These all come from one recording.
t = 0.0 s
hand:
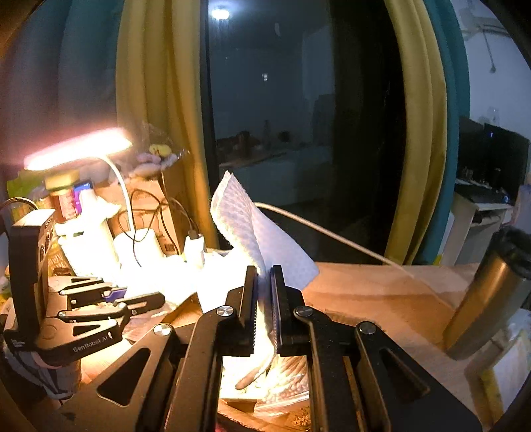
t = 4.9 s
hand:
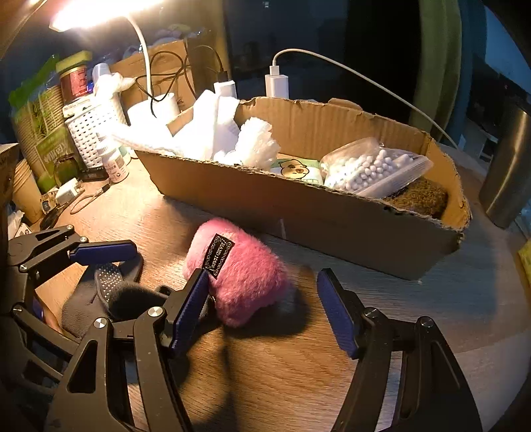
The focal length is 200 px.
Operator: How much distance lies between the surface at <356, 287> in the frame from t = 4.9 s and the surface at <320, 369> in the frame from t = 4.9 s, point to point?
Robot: 2.4 inches
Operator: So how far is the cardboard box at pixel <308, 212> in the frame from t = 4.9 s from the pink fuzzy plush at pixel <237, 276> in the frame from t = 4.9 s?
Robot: 2.1 inches
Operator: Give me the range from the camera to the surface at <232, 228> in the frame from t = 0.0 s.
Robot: 4.5 inches
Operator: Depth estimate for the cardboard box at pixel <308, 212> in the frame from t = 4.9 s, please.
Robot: 4.4 inches
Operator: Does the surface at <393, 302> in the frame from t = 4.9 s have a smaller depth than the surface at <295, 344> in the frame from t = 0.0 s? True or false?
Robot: false
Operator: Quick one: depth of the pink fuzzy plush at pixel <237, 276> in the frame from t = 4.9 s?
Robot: 4.3 inches
